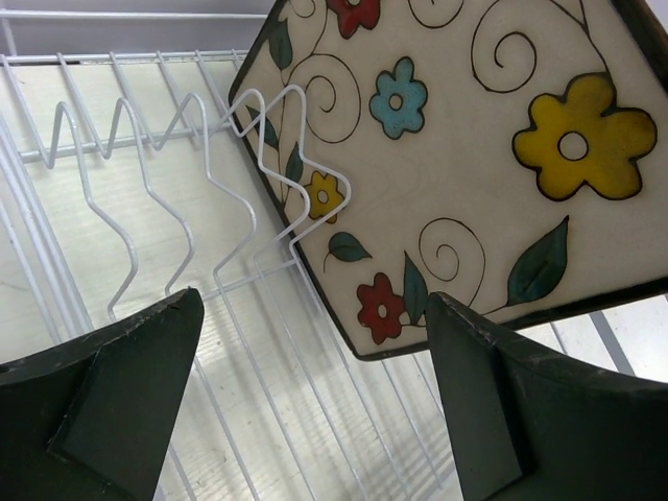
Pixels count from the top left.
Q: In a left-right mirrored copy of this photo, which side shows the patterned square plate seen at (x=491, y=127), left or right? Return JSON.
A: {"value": "left"}
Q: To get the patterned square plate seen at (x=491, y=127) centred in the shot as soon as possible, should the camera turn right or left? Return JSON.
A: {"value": "right"}
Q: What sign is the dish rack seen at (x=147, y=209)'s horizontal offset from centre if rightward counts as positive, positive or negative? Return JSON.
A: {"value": "negative"}
